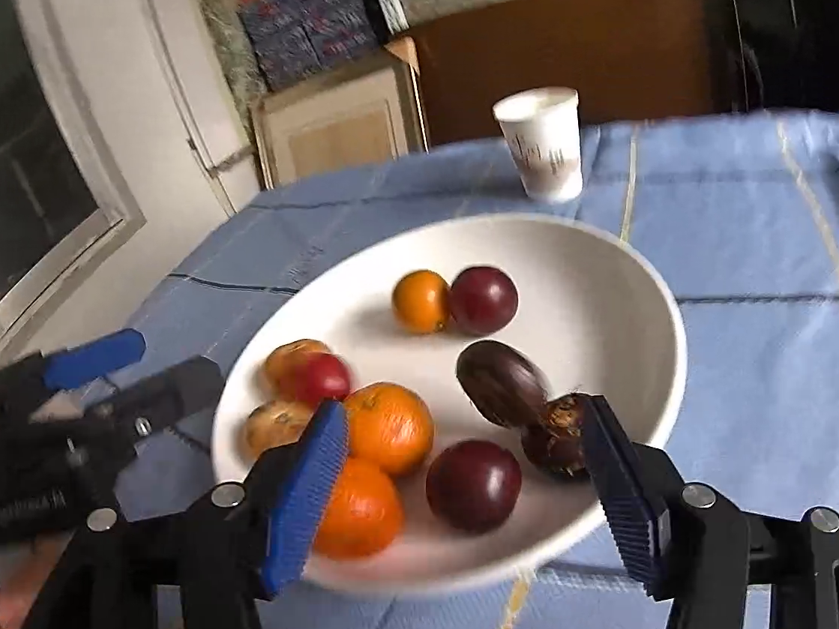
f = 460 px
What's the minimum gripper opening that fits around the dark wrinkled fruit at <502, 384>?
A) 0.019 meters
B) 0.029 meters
B) 0.029 meters
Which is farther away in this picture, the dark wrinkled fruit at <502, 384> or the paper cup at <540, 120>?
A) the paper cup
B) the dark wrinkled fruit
A) the paper cup
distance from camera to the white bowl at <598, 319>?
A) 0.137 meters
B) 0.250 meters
B) 0.250 meters
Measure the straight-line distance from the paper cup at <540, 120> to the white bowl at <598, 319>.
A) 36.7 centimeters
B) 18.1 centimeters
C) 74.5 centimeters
B) 18.1 centimeters
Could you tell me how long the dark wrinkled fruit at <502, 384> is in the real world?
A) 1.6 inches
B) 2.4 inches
A) 1.6 inches
